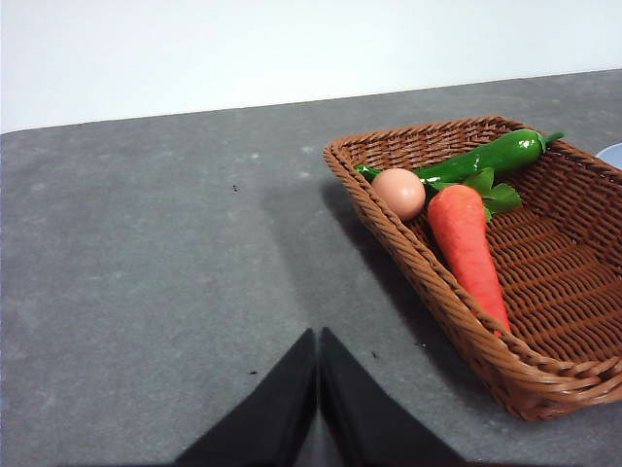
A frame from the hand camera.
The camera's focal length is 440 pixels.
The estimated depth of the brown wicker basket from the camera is 12.9 inches.
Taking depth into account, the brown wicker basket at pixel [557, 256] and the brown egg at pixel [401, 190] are 4.9 inches apart.
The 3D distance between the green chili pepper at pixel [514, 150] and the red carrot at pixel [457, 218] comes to 4.3 inches.
